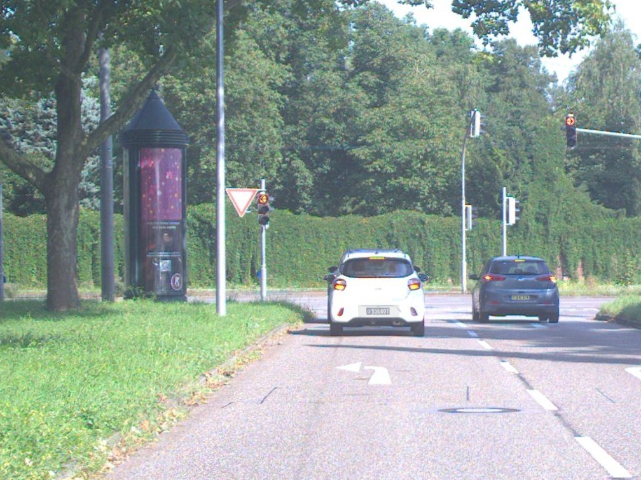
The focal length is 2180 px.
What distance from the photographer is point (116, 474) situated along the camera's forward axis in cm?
1417

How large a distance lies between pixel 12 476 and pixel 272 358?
1775 centimetres

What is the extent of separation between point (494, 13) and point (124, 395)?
29.8 metres

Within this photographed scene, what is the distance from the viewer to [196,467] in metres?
14.9

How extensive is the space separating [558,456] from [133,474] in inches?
125

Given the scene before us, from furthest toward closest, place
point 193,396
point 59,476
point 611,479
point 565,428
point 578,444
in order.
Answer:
point 193,396 > point 565,428 > point 578,444 > point 611,479 > point 59,476

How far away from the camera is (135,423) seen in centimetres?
1670

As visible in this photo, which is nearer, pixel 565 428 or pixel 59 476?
pixel 59 476

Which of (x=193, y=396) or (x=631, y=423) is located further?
(x=193, y=396)

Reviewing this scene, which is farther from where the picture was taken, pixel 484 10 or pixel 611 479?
pixel 484 10

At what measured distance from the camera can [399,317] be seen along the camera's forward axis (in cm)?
3793

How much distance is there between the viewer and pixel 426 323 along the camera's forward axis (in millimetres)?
38294

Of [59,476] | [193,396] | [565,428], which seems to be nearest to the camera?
[59,476]

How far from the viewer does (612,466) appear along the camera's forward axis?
589 inches

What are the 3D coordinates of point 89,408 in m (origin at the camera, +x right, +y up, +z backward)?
(-1.68, -1.22, -15.92)

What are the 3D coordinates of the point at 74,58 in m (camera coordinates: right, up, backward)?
(-4.72, 3.47, -42.19)

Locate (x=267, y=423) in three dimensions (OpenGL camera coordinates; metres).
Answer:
(-0.46, -1.57, -18.68)

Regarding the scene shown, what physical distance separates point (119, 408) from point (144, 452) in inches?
22.9

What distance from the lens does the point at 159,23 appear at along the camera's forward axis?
1603 inches

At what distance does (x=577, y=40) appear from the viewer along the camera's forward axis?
44.2 m

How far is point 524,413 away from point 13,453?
26.0 feet

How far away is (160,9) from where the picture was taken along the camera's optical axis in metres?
40.7

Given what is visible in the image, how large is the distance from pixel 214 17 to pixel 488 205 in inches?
1517
